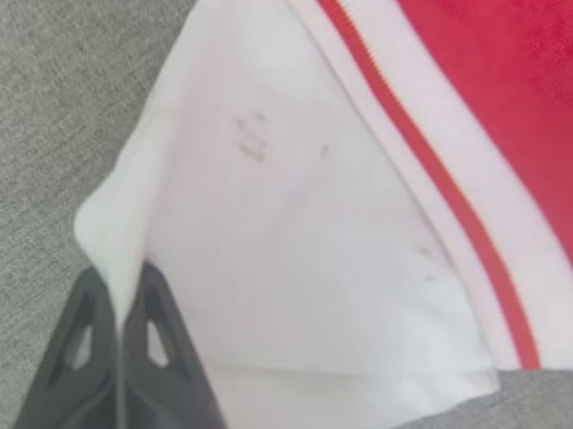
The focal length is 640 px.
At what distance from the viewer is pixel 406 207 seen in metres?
0.163

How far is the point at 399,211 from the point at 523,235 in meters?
0.029

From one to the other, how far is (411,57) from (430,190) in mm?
32

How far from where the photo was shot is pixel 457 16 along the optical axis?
0.162 meters

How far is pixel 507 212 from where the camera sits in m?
0.164

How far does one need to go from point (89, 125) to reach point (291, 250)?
2.28 inches

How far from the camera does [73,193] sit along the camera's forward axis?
0.150 m

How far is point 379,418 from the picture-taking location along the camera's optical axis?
0.161 m

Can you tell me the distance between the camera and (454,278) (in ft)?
0.540

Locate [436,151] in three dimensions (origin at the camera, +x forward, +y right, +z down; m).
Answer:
(0.161, 0.034, -0.015)

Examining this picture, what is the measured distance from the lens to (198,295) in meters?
0.147

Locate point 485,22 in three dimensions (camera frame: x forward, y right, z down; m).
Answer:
(0.163, 0.046, -0.045)

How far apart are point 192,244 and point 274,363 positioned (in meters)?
0.036

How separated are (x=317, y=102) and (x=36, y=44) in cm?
7.0

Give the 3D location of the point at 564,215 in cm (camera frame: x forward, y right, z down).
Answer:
(16.5, 6.4, 0.0)

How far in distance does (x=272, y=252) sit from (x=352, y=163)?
0.029m

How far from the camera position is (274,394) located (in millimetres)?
158

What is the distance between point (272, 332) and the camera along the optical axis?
15.6 centimetres
